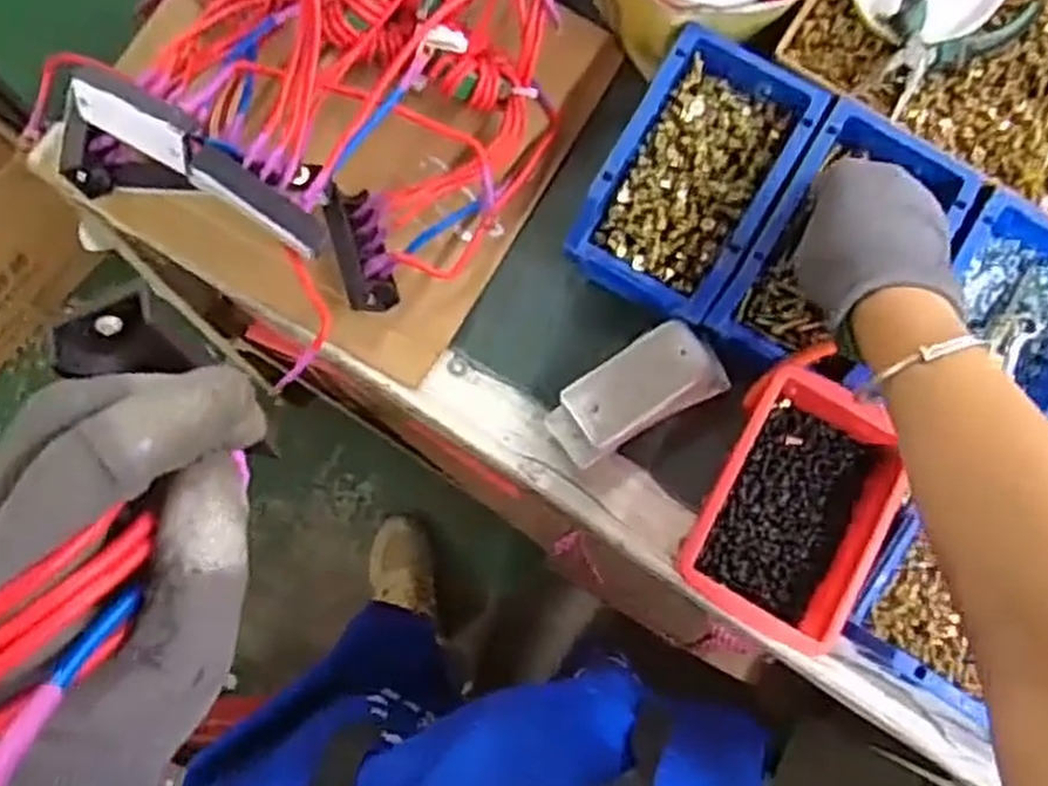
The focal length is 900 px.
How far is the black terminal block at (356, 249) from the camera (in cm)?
57.3
